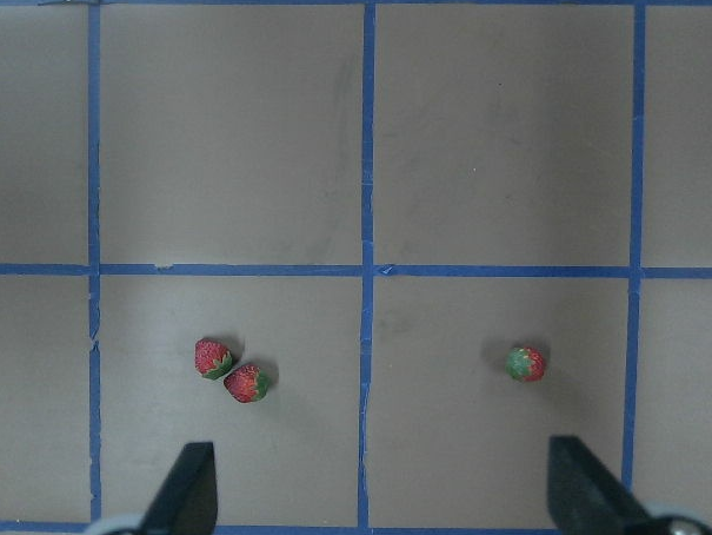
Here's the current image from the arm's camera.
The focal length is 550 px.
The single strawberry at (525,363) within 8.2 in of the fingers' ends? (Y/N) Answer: N
